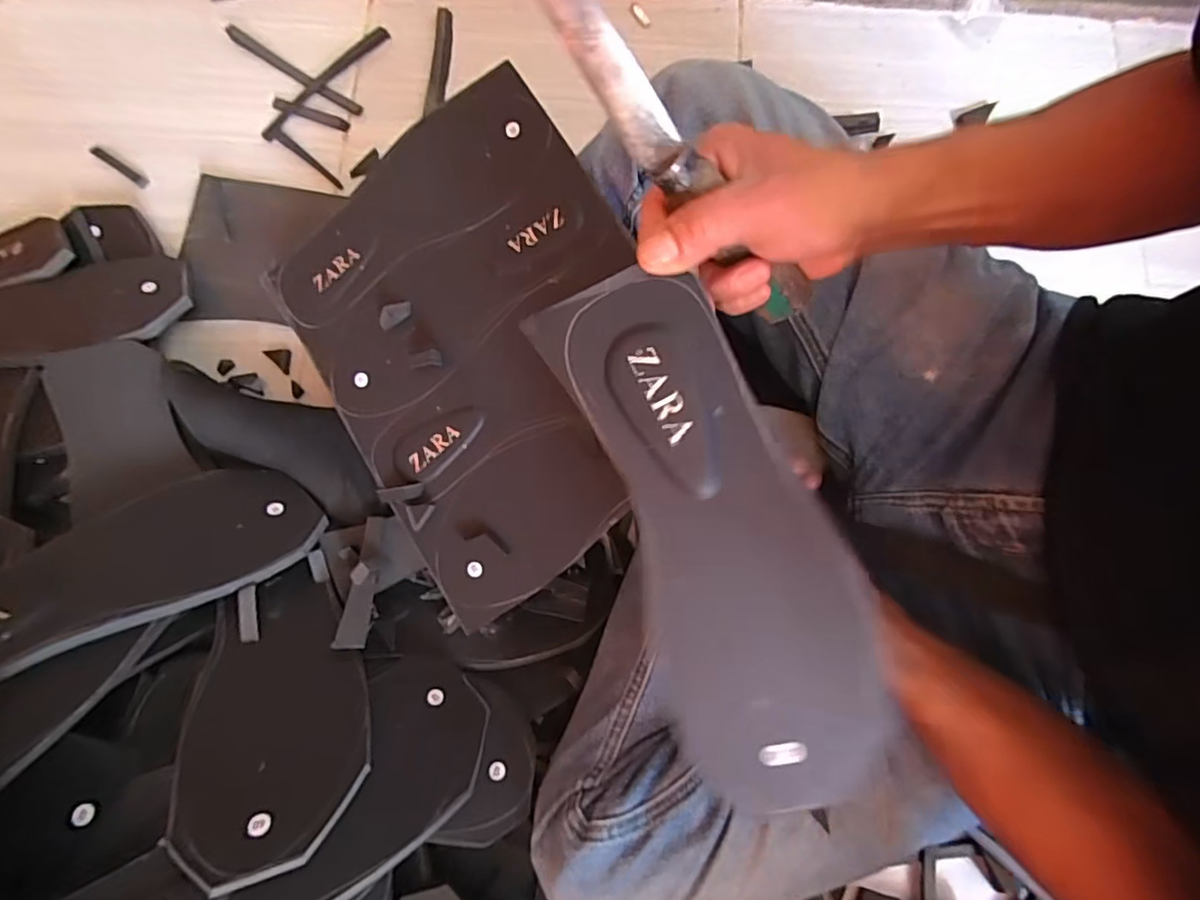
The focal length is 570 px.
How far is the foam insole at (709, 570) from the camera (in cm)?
26.5
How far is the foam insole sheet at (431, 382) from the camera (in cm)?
43.0
